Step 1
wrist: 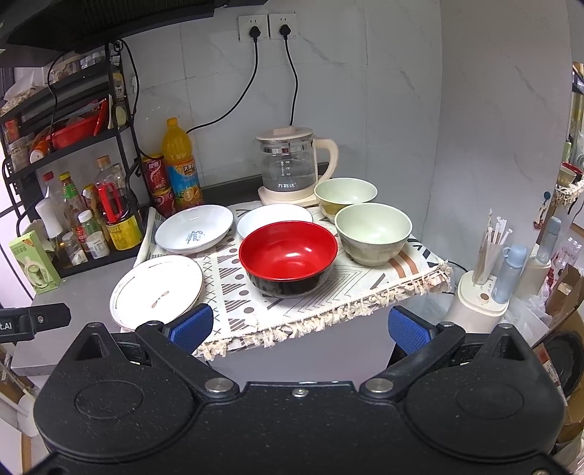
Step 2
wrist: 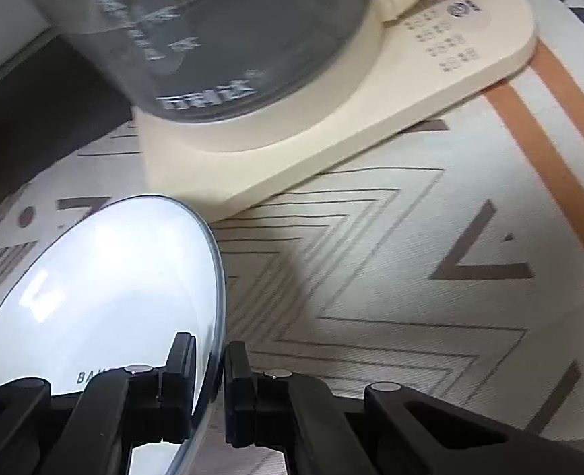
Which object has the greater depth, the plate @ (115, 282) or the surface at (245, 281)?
surface at (245, 281)
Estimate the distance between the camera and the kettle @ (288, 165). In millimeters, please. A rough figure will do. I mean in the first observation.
637
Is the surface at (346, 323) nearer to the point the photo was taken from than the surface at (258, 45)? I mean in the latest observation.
no
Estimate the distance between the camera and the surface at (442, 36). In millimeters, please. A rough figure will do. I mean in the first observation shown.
743
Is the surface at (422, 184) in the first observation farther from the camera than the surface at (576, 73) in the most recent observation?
yes
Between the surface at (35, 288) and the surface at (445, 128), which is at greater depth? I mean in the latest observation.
surface at (445, 128)
